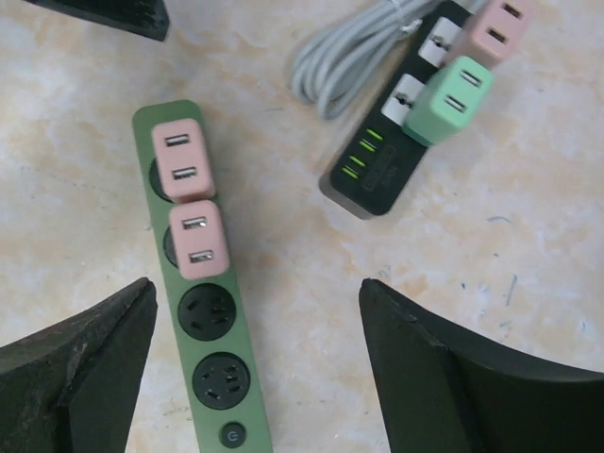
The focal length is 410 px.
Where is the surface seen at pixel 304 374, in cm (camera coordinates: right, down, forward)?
(0.1, 10.7, 29.5)

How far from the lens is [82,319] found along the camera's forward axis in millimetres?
98

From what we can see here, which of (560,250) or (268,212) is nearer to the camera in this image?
(268,212)

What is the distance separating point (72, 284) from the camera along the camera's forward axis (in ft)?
0.889

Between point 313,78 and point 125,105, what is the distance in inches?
5.28

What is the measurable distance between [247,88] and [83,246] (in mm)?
162

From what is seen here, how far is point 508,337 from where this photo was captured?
32.1 centimetres

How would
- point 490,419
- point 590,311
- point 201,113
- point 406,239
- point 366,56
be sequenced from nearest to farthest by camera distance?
point 490,419 < point 201,113 < point 366,56 < point 406,239 < point 590,311

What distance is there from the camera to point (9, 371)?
0.208 feet

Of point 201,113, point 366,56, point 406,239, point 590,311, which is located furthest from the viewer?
point 590,311

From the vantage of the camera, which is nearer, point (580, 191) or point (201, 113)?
point (201, 113)

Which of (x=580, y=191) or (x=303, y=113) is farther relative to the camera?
(x=580, y=191)

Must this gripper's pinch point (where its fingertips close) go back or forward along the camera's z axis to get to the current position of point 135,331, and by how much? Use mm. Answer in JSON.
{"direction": "back", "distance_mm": 28}

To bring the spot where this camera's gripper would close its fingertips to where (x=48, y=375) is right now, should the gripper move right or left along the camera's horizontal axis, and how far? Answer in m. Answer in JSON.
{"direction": "left", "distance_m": 0.032}

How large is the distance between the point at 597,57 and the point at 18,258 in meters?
0.466

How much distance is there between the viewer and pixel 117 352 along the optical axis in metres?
0.105

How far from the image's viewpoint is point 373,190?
27.6cm

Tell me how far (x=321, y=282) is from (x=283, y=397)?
0.087m

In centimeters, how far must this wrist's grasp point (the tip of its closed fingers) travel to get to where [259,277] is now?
14.6

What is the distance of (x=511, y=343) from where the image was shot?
0.321 metres

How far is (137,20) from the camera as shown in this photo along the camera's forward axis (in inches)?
7.78

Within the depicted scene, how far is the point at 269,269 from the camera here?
294mm

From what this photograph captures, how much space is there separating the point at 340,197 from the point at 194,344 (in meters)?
0.137

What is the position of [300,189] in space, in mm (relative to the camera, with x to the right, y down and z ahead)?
(-2, -27, 299)

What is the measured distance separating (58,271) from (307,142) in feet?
0.650

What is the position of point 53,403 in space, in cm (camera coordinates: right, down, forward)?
(-4.7, 3.3, 7.3)

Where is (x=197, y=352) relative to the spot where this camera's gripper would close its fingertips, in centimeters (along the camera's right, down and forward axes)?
(-5.2, 5.9, 10.8)
